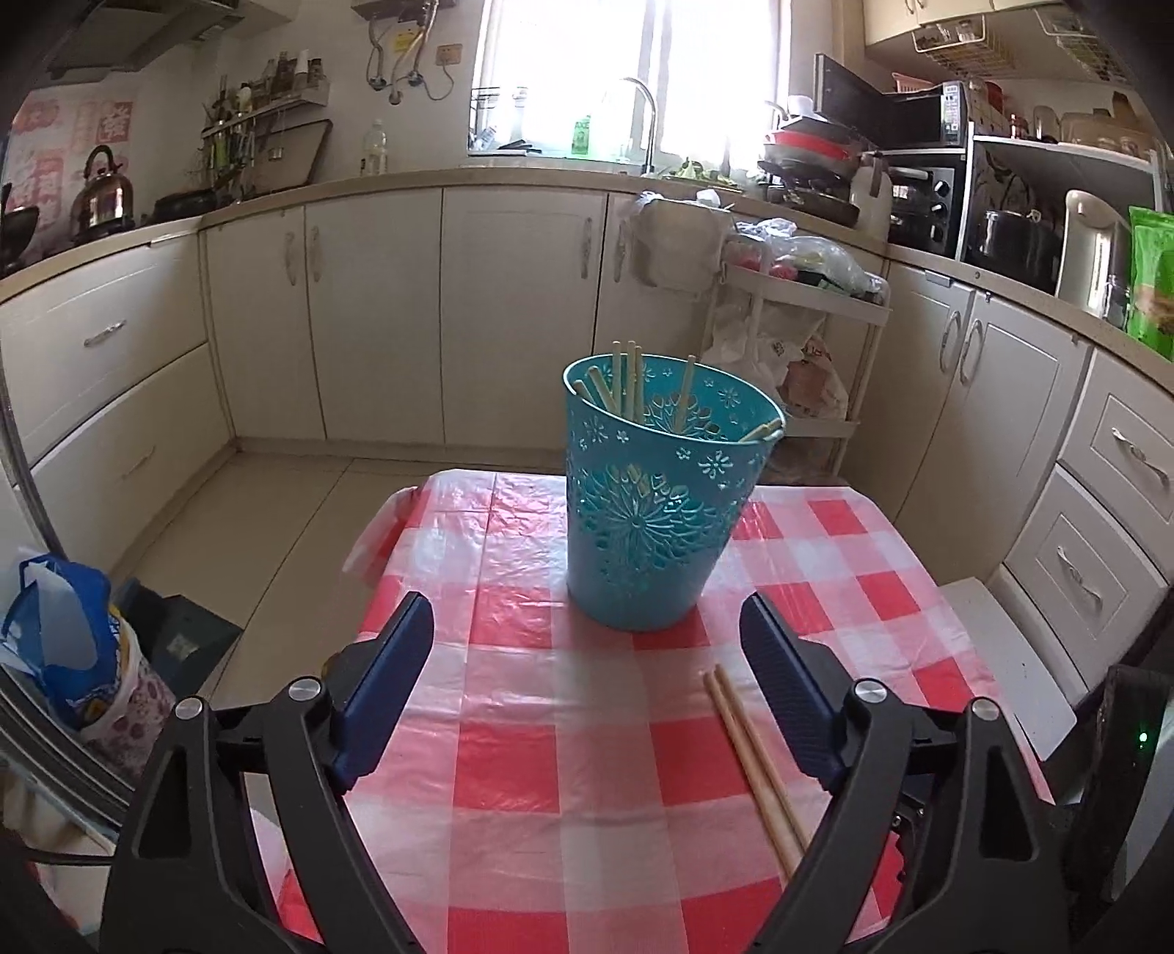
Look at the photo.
[INFO] the teal perforated holder - width: 11 centimeters
[INFO] longest side of the teal perforated holder: 19 centimeters
[INFO] farthest of the white trolley and the red-and-white checked table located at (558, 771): The white trolley
